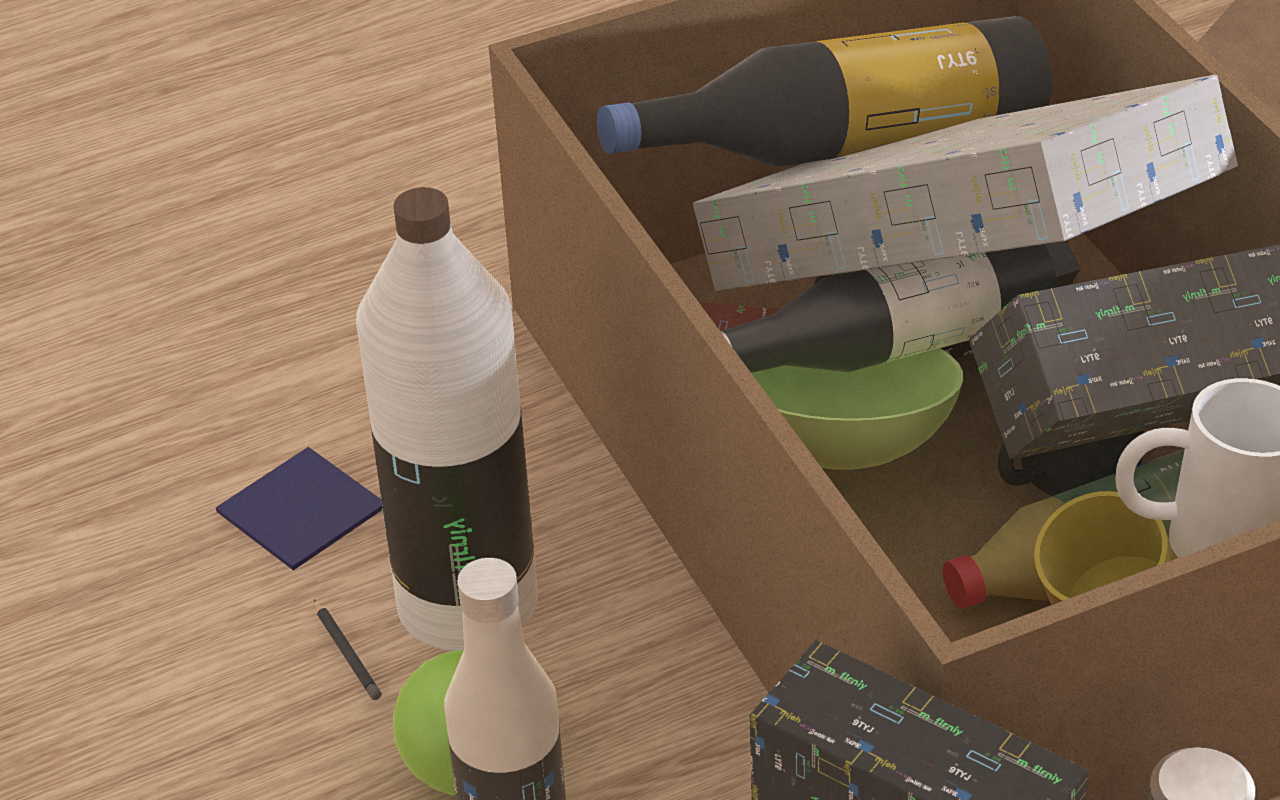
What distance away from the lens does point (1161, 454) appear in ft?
5.960

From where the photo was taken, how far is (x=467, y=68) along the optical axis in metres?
2.171

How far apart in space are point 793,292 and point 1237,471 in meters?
0.488

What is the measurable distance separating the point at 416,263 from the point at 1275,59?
80.6cm

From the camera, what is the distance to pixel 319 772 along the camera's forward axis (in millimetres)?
1651

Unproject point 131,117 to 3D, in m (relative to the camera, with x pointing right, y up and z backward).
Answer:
(-0.386, 0.214, -2.141)

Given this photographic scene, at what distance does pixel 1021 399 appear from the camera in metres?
1.628

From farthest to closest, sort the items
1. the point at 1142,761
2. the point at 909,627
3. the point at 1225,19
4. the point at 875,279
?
1. the point at 1225,19
2. the point at 875,279
3. the point at 1142,761
4. the point at 909,627

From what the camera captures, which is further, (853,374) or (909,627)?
(853,374)

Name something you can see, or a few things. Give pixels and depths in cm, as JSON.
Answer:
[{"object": "bottle", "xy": [444, 420], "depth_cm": 159.0}]

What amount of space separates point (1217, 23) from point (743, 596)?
0.698 m

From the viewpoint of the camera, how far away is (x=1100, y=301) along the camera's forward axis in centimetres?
162.7

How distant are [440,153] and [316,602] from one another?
46.6 cm

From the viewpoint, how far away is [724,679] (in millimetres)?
1692

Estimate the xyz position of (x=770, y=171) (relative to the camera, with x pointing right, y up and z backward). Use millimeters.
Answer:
(91, 159, -1966)

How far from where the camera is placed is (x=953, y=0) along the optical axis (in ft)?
6.367

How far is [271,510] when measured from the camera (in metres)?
1.810

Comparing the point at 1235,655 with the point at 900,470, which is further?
the point at 900,470
